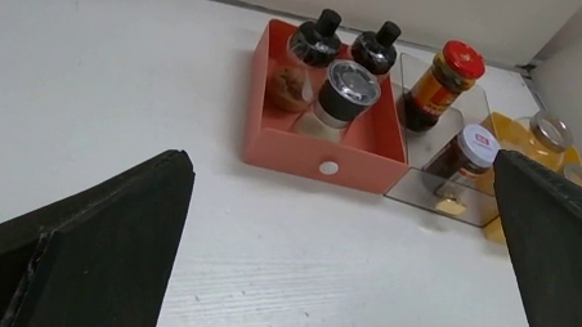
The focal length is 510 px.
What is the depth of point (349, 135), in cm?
66.8
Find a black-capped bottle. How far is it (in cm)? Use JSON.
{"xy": [374, 52], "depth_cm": 62.2}
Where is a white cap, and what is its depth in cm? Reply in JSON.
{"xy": [479, 146], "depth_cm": 63.0}
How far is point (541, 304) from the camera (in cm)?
11.5
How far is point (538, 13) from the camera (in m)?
0.964
